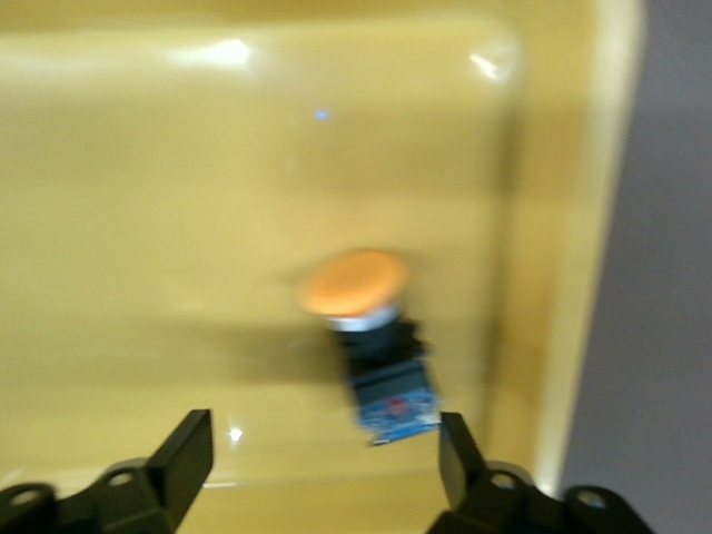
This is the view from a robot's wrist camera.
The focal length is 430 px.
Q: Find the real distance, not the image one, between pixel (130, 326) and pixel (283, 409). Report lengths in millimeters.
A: 82 millimeters.
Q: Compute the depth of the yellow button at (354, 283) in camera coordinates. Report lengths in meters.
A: 0.170 meters.
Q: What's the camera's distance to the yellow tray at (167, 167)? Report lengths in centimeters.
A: 16.8 centimeters.
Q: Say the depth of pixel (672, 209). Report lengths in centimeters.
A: 18.2 centimeters.
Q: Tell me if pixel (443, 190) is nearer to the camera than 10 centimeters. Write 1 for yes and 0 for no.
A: 0
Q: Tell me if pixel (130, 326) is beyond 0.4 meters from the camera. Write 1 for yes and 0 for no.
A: 0
